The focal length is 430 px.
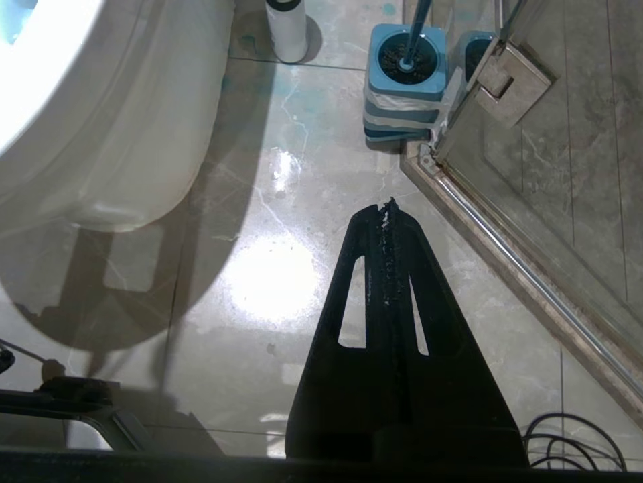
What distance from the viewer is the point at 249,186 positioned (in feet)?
2.222

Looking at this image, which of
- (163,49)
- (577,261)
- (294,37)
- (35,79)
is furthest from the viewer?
(294,37)

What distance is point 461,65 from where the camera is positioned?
19.09 inches

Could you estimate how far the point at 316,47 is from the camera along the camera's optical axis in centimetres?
73.4

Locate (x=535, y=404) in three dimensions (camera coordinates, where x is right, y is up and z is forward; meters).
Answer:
(0.289, -0.220, 0.562)

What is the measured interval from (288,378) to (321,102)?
1.434 ft

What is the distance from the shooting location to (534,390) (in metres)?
0.567

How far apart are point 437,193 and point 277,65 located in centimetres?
35.7

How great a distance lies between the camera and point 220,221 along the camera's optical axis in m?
0.665

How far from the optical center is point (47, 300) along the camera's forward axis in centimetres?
64.6

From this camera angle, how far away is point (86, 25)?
0.260m

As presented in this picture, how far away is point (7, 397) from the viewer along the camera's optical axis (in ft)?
1.532

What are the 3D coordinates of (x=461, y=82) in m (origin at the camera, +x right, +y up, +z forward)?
(0.163, 0.184, 0.488)

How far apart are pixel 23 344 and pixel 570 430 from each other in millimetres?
770

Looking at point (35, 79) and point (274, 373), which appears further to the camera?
point (274, 373)

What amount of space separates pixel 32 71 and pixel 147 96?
12.4cm

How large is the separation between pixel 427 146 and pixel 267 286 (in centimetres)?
31.2

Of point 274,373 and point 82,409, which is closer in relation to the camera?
point 82,409

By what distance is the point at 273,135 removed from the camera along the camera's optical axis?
2.288 feet

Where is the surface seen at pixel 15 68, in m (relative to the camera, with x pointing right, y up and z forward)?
(-0.183, 0.103, 0.261)

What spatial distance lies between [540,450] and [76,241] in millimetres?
726

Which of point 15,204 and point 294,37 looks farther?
point 294,37

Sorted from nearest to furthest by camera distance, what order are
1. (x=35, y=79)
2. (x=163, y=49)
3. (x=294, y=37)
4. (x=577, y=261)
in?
(x=35, y=79) → (x=163, y=49) → (x=577, y=261) → (x=294, y=37)
